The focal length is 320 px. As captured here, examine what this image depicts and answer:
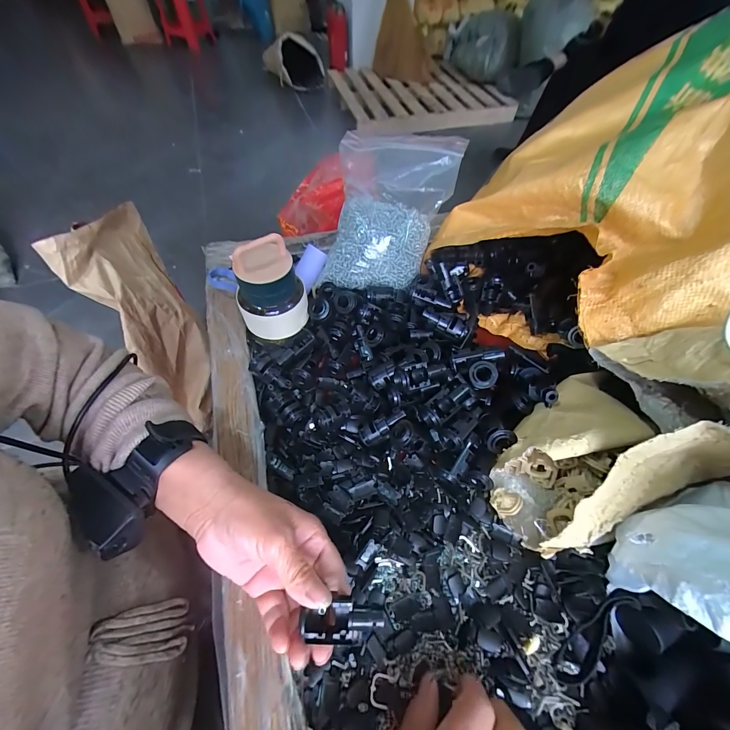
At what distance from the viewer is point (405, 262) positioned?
1.300 ft

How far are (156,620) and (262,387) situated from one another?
0.720ft

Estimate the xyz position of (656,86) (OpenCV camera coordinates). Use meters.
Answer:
(0.314, -0.301, 0.343)

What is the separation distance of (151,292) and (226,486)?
2.287 feet

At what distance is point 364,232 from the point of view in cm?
38.1

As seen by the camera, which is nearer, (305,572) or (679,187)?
(305,572)

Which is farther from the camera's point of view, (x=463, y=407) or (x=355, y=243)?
(x=355, y=243)

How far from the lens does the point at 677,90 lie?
33.8 centimetres

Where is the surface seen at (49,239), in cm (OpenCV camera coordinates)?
(-56.1, -22.3, 56.6)

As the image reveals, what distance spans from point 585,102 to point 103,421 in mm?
628

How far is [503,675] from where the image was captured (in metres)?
0.23

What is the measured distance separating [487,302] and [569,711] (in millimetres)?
385

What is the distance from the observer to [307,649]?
0.20 m

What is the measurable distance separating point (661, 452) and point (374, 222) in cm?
34.4

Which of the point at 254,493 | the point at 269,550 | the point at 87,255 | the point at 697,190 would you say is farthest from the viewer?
the point at 87,255

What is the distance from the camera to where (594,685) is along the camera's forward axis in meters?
0.24

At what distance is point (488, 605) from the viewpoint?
0.26 m

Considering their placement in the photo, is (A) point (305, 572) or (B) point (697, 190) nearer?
(A) point (305, 572)

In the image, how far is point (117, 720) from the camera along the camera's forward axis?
0.23 meters

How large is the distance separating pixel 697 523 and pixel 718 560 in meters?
0.04

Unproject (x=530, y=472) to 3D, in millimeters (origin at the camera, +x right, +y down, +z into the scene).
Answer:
(160, 104, 309)

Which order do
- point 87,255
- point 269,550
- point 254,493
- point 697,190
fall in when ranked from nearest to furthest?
point 269,550, point 254,493, point 697,190, point 87,255

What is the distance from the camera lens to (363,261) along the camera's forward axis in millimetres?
388
